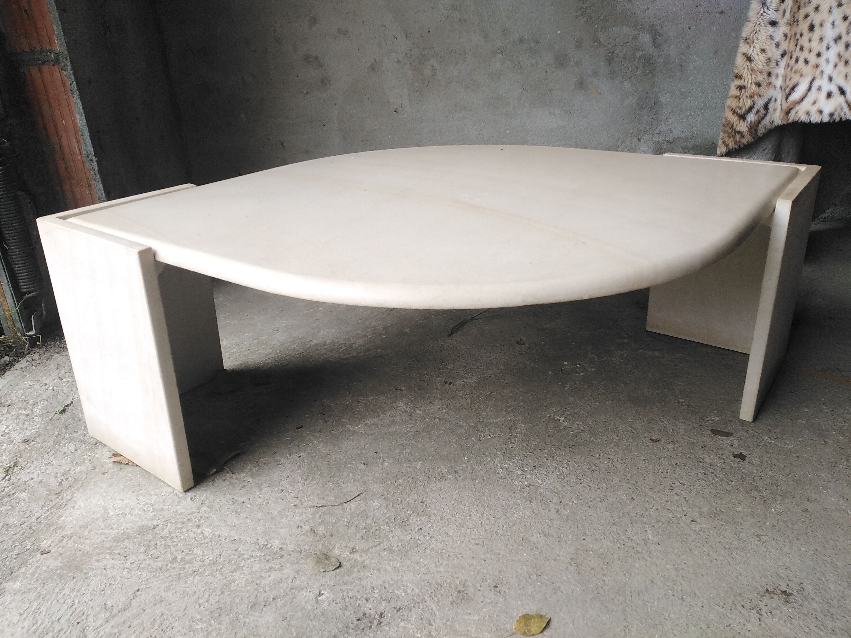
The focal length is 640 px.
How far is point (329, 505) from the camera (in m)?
0.96
